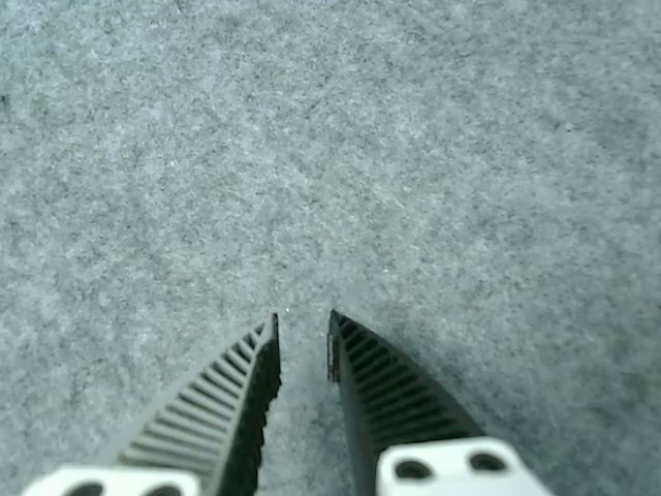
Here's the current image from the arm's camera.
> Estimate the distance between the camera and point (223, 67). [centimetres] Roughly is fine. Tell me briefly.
Estimated at 20 cm.
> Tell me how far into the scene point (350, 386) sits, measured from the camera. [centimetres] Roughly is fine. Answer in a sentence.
The depth is 10 cm.
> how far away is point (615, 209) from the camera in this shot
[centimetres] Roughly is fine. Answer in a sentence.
It's 17 cm away.
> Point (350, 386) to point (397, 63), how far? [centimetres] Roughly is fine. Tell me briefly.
About 14 cm.
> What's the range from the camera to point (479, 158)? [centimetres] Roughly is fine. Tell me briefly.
18 cm, roughly.
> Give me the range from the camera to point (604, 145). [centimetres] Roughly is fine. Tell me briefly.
Roughly 18 cm.
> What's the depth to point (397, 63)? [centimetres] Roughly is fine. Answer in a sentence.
It's about 19 cm away.
